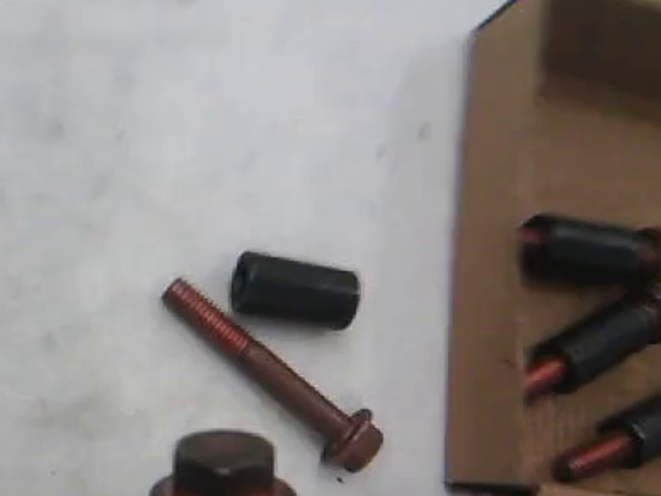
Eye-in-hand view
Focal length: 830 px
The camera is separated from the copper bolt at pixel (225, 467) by 10.2 centimetres.
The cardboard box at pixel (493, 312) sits 23.8 centimetres from the camera.
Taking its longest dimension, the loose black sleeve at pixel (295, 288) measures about 3.7 centimetres.
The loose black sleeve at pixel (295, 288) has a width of 1.7 centimetres.
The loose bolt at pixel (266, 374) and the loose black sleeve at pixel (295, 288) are 2.5 centimetres apart.
